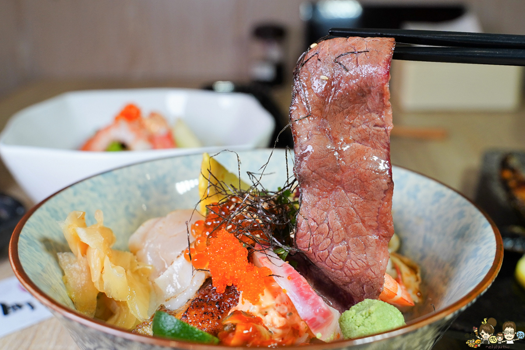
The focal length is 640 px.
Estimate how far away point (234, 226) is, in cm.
26.2
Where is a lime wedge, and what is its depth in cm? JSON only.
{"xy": [179, 329], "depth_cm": 21.9}
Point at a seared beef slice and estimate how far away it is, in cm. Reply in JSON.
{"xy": [343, 161], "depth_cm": 23.6}
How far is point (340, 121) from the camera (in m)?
0.234
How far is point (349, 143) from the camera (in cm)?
23.4
